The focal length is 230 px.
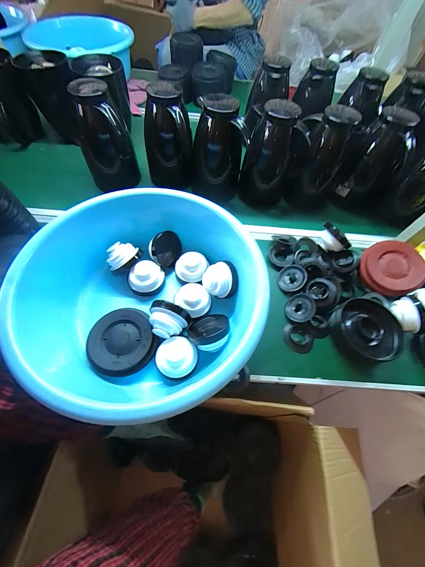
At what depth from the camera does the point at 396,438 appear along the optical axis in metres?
0.677

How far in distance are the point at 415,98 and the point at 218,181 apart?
1.671 feet

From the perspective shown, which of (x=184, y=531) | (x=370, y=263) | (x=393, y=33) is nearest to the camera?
(x=184, y=531)

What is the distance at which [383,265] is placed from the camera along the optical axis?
0.488m

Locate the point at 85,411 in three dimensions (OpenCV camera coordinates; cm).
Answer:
(-14.3, 14.4, 25.6)

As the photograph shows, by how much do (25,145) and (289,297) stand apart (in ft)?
2.469

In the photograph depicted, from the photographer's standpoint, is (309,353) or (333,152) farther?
(333,152)

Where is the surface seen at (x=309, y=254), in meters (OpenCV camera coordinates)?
(0.230, -0.069, 0.534)

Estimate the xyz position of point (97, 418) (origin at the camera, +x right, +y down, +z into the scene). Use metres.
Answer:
(-0.130, 0.152, 0.255)

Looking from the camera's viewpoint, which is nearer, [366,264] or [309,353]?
[309,353]

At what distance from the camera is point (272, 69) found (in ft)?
1.728

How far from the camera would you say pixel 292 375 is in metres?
0.426

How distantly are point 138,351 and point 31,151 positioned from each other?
59.1 centimetres

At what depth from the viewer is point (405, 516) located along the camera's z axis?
2.926ft

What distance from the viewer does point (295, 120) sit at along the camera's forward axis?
0.461 metres

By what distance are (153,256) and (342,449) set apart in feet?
1.763

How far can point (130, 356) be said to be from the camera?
0.391 metres

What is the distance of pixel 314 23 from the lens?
771 millimetres

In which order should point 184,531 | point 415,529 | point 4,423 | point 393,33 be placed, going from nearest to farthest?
point 4,423, point 184,531, point 393,33, point 415,529

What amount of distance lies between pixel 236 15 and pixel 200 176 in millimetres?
445

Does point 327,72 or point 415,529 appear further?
point 415,529

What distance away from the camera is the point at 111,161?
1.797ft

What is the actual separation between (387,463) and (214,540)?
519mm
